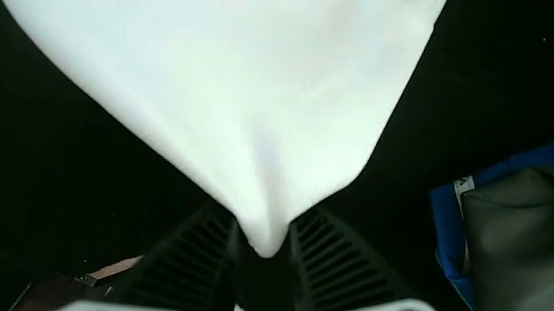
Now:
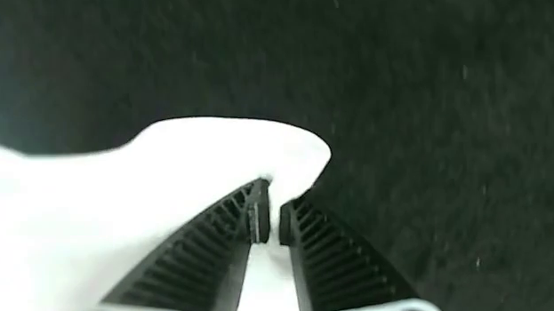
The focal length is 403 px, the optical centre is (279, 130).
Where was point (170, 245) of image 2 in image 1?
on the gripper
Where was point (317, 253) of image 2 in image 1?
on the gripper
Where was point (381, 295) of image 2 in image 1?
on the gripper
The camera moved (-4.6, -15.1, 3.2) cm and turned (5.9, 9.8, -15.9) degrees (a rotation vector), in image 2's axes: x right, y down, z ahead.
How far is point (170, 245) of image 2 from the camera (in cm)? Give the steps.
In image 1: it moves with the camera, so can't triangulate
Depth by eye ≈ 9.9 cm
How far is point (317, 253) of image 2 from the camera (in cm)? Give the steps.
In image 1: it moves with the camera, so can't triangulate
Depth by eye ≈ 10.0 cm
